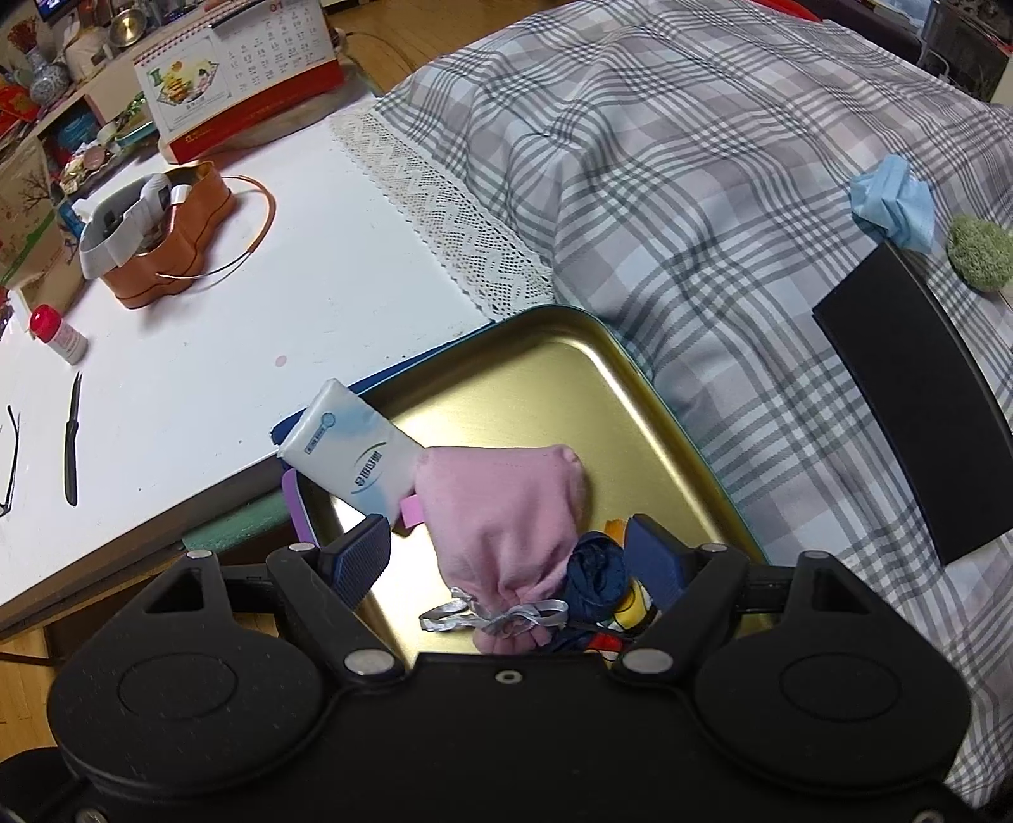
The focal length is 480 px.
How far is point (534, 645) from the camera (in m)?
0.21
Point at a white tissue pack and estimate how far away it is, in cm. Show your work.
Pixel: (342, 444)
Edge pixels: (302, 414), (411, 493)
Apparent span = √((411 − 302)² + (493 − 414)²) = 135 px
Real span ≈ 6.9 cm
Depth = focal length × real span / apparent span = 480 × 6.9 / 135 = 24.5 cm
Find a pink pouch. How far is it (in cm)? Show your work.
Pixel: (501, 513)
Edge pixels: (436, 550), (573, 548)
Apparent span = √((573 − 436)² + (550 − 548)²) = 137 px
Real span ≈ 6.5 cm
Depth = focal length × real span / apparent span = 480 × 6.5 / 137 = 22.8 cm
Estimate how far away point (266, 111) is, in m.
0.45
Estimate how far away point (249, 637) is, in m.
0.06
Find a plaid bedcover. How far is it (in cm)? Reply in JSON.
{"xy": [673, 152], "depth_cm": 27.5}
